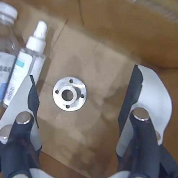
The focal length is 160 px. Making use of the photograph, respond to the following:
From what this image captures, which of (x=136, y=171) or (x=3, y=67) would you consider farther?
(x=3, y=67)

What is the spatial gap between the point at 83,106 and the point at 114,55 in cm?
9.7

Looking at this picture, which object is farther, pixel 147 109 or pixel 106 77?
pixel 106 77

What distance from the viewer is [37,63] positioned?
9.23 inches

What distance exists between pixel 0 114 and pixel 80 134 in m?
0.14

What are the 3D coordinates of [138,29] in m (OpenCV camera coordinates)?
(0.045, -0.055, 0.146)

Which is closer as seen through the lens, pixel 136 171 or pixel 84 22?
pixel 136 171

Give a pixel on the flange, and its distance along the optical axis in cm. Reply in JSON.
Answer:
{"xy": [70, 93], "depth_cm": 26.8}

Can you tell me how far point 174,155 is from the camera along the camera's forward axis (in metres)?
0.14

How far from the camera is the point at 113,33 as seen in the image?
202 millimetres

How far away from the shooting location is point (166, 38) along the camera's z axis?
13.5cm

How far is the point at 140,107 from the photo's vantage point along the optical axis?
8.6 centimetres

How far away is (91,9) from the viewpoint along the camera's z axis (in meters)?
0.16

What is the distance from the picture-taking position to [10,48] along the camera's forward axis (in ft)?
0.73

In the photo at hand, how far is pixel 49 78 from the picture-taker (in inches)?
10.54

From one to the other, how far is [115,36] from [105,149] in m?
0.19

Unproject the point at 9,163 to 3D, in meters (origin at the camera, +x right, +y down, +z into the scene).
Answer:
(-0.033, 0.031, 0.066)

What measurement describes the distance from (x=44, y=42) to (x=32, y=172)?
0.682 ft
